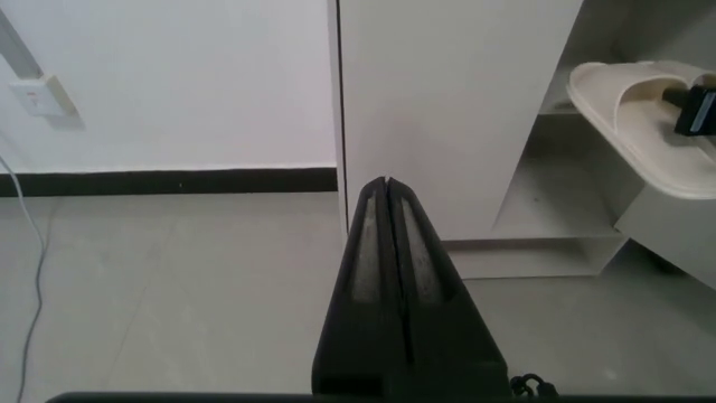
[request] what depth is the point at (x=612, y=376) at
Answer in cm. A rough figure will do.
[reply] 51 centimetres.
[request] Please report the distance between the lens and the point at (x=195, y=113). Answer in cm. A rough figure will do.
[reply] 60 centimetres.
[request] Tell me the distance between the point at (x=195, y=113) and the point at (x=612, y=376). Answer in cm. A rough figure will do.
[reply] 75 centimetres.
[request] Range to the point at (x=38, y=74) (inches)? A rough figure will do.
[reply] 21 inches.
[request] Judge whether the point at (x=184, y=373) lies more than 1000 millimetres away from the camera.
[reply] Nope.
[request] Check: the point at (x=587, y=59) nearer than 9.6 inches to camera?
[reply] Nope.
